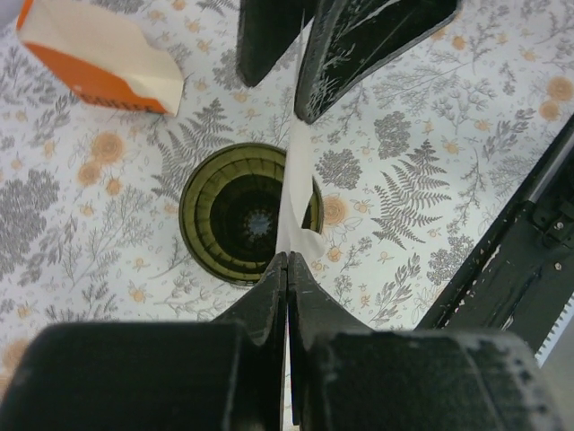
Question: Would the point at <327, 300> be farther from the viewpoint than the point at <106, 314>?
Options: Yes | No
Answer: No

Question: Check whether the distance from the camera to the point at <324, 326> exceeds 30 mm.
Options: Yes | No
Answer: Yes

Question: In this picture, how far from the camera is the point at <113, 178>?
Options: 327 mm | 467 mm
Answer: 467 mm

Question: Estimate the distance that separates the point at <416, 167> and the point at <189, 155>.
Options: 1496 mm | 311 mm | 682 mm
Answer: 311 mm

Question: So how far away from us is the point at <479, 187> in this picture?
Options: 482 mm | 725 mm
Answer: 482 mm

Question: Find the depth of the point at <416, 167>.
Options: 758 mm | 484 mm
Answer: 484 mm

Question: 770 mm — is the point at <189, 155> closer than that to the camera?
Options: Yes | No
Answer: Yes

